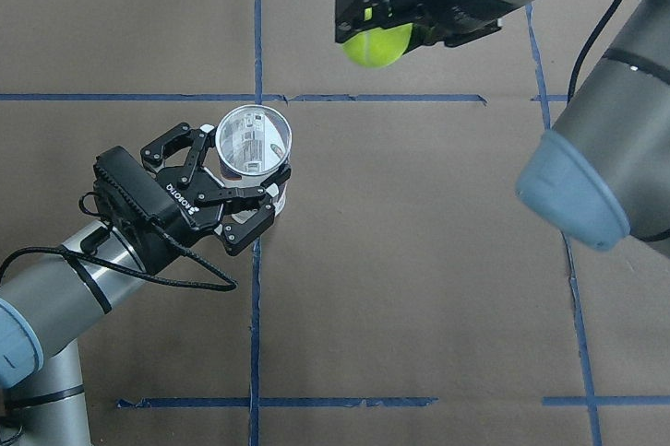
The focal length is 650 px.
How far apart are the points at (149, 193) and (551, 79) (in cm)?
64.2
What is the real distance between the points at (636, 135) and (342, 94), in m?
0.536
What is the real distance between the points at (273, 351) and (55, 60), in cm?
50.6
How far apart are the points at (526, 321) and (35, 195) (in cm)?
64.3
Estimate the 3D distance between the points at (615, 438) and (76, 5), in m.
0.901
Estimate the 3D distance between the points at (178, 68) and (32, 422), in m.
0.497
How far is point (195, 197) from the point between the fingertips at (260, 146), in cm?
9.5
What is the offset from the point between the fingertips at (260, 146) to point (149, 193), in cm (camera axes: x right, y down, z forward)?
-8.8, 4.5, -14.6
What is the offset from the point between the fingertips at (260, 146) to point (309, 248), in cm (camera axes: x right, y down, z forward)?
6.0, 12.4, 15.1
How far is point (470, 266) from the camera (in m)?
0.817
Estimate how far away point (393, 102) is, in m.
0.898
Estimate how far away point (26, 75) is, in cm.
90.3
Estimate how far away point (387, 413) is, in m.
0.754
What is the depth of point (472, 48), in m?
0.929
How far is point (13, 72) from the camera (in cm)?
90.2
